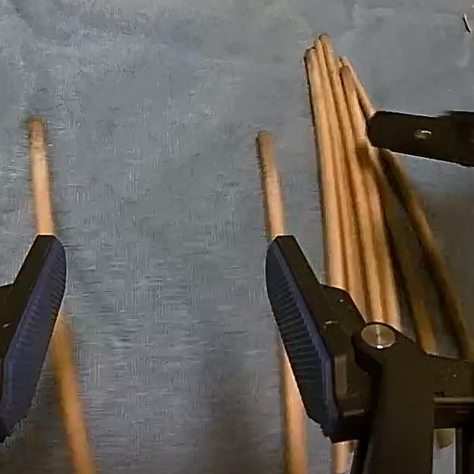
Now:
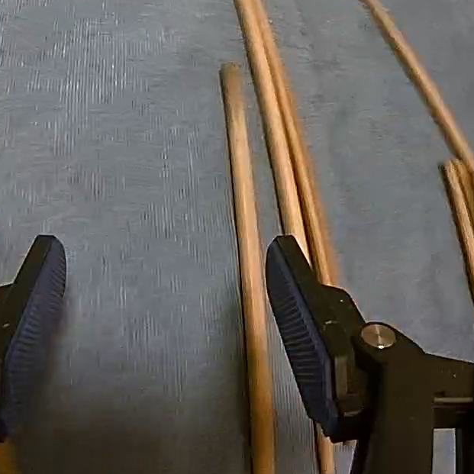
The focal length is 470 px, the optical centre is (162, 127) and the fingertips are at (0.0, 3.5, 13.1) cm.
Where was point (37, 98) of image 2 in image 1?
[108, 162]
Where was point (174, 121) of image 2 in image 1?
[219, 182]
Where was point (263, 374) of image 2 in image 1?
[292, 410]
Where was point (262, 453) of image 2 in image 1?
out of view
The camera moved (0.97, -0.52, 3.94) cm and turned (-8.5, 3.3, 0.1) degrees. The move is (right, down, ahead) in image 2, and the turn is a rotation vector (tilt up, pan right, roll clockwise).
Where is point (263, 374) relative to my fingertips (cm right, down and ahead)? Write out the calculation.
Same point in image 1: (292, 410)
Lens distortion: too large to triangulate
Estimated depth ≈ 14.5 cm
Right of the camera ≈ 3.5 cm
Down from the camera ≈ 8.6 cm
Offset = (right, down, depth) − fingertips = (3.5, 8.6, 14.5) − (0.0, 3.5, 13.1) = (3.5, 5.1, 1.4) cm
Between the fingers? no
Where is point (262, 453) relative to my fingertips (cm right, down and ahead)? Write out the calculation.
Same point in image 1: out of view, so can't triangulate
Estimated depth ≈ 13.1 cm
Right of the camera ≈ 3.5 cm
Down from the camera ≈ 11.3 cm
Offset = (right, down, depth) − fingertips = (3.5, 11.3, 13.1) − (0.0, 3.5, 13.1) = (3.5, 7.8, 0.0) cm
Between the fingers? no
